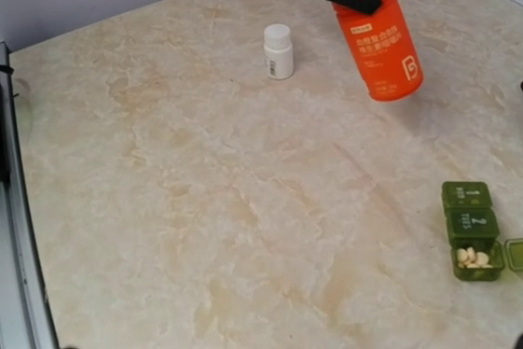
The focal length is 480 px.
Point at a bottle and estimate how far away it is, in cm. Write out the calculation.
Pixel: (379, 41)
Endpoints: (350, 48), (406, 25)
Size in pixels = sqrt((406 - 350)^2 + (48 - 25)^2) = 61 px
True size: about 5.2 cm
Depth = focal length * true size / size in pixels = 480 * 5.2 / 61 = 40.9 cm
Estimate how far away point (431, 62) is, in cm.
56.8
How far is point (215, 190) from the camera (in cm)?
43.4
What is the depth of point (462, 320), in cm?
32.8
